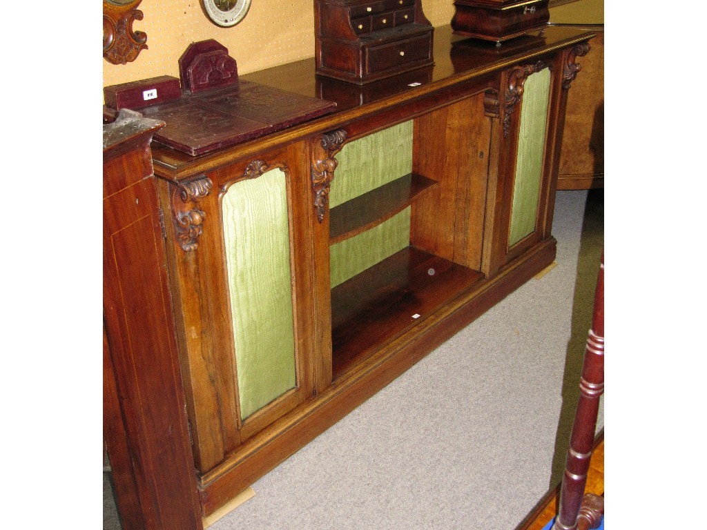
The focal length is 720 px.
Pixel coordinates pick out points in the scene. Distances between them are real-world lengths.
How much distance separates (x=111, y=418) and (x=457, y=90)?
1.90 m

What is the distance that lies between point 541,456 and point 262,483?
3.56 ft

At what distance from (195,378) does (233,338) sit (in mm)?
183

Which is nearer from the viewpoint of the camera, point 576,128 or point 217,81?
point 217,81

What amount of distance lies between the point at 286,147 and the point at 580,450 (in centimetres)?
126

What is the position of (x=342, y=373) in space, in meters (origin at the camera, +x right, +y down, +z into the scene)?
(-0.04, 0.44, 2.93)

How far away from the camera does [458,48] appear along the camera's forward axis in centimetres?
325

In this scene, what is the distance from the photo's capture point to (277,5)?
275 centimetres

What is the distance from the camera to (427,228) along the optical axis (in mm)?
3818

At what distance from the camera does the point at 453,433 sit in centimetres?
293

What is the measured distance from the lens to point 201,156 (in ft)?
6.57

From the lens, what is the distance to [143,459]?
1.82 m

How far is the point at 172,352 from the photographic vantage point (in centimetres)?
183

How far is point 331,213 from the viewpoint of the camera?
3207mm

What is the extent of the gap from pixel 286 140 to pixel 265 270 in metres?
0.47

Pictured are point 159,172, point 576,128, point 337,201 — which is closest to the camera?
point 159,172

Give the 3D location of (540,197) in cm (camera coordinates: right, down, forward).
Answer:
(100, -36, 387)

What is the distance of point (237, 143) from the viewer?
2.09 m

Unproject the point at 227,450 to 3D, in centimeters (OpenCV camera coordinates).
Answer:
(-44, 65, 254)

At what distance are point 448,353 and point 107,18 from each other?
2066 mm

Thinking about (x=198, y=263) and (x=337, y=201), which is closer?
(x=198, y=263)

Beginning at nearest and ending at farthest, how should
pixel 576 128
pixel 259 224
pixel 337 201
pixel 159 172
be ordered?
pixel 159 172 < pixel 259 224 < pixel 337 201 < pixel 576 128

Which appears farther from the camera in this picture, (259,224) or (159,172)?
(259,224)
